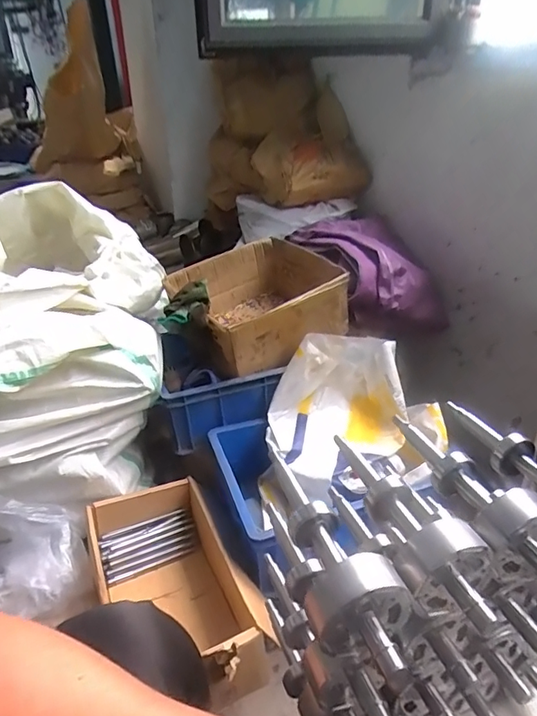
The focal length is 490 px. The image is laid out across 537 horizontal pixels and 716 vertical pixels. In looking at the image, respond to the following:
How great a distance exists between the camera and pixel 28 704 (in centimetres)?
25.3

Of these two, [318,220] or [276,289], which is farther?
[318,220]

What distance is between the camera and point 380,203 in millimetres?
1508

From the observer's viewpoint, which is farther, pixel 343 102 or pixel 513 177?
pixel 343 102

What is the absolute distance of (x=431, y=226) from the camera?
4.199 ft

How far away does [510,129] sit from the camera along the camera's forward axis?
973 mm

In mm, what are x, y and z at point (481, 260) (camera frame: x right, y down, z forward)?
(500, -228, 1146)

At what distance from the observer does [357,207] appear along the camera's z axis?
1.485 metres

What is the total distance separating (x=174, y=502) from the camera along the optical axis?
3.058 feet

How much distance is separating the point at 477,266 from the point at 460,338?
0.194 m

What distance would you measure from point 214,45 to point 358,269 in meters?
0.580

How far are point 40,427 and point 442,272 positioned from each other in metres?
0.991

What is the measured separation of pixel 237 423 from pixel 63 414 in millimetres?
316

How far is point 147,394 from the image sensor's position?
88.0 cm

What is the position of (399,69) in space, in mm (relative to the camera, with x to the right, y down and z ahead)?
(322, -709, 1202)

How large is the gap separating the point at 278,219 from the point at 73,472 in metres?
0.903

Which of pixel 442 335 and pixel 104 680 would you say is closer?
pixel 104 680

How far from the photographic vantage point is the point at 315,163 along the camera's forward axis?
134.6cm

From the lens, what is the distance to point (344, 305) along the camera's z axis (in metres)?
1.007

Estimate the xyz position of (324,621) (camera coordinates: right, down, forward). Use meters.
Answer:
(0.027, 0.127, 0.236)

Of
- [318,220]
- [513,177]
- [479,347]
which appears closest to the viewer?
[513,177]

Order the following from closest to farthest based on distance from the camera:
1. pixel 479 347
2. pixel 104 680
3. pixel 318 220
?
pixel 104 680 → pixel 479 347 → pixel 318 220

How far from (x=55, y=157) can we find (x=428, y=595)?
7.394ft
